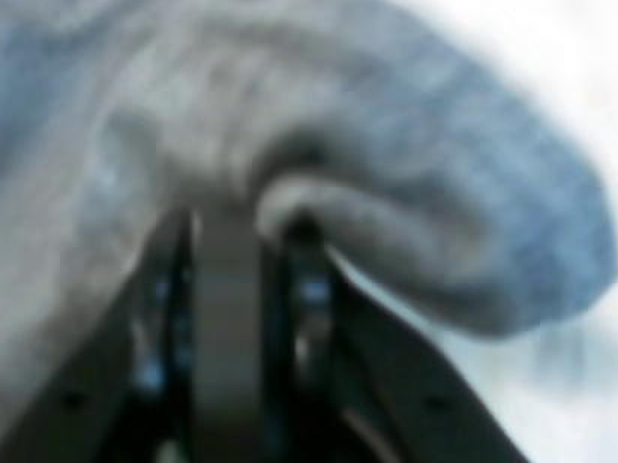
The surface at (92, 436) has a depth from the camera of 0.076 meters.
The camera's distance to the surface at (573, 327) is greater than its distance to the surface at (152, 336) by 0.124 meters.
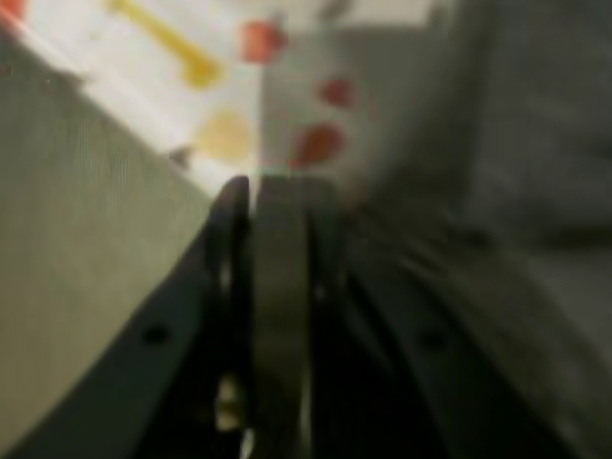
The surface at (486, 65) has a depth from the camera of 0.118 meters.
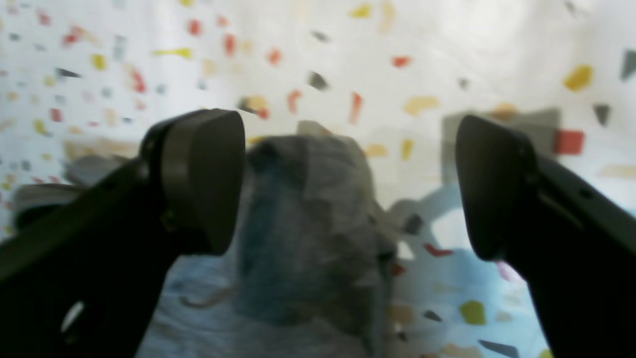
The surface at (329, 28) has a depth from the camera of 0.142 meters.
